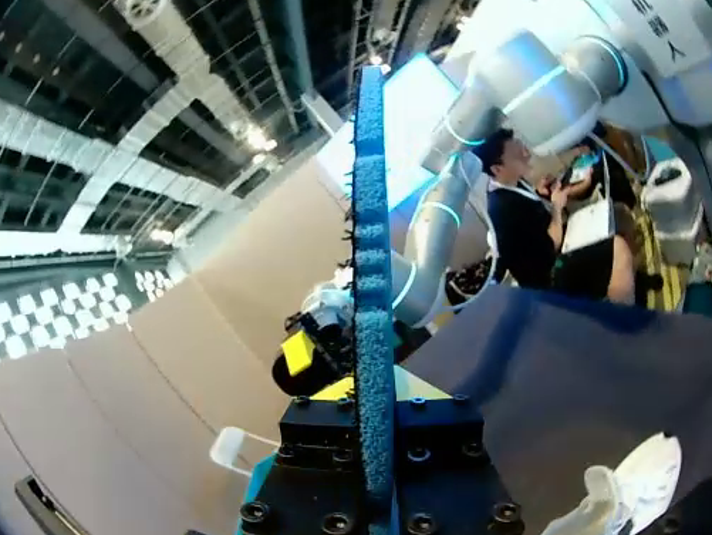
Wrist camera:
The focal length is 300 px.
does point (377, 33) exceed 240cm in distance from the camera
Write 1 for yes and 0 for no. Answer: 1
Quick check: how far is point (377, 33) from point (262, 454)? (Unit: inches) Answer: 309.3
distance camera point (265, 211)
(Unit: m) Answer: 2.360
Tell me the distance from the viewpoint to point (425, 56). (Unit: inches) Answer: 54.4
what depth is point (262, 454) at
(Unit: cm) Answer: 226.2
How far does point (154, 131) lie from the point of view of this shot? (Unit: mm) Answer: 3951
